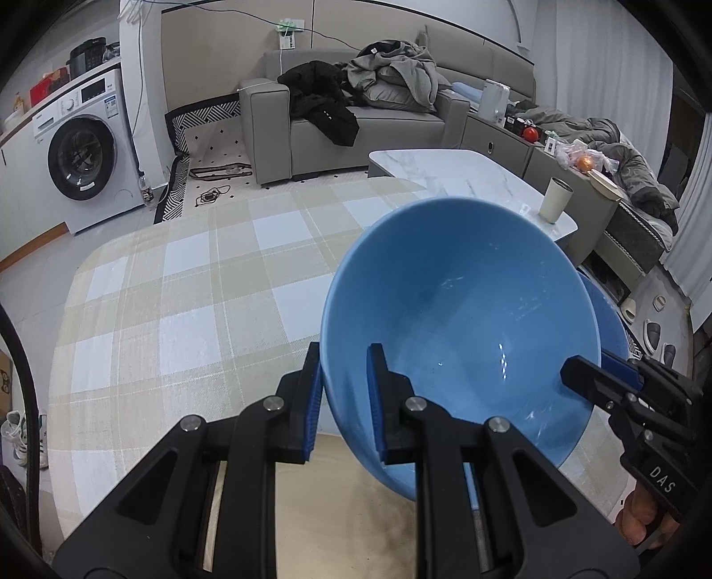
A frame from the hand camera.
Operator: Depth to the spot at (192, 188), please. Answer in a sentence.
Robot: Looking through the camera, the spot at (192, 188) is about 1.64m away.
Operator: Need to know if the spot at (245, 336) is further from the camera than the spot at (404, 143). Reply YES or NO.
Robot: NO
Operator: In terms of depth, which comes first from the camera: the spot at (522, 97) or the spot at (446, 73)? Answer in a sentence.
Robot: Looking at the spot at (522, 97) and the spot at (446, 73), the camera sits closer to the spot at (446, 73).
Operator: Where along the depth axis is the spot at (141, 277), counting from the camera? Answer in a sentence.
Robot: Relative to the camera, the spot at (141, 277) sits at a depth of 0.38m.
Operator: Estimate the distance that separates the spot at (141, 277) and the spot at (522, 97). Answer in a sentence.
Robot: The actual distance between the spot at (141, 277) and the spot at (522, 97) is close to 4.38m.
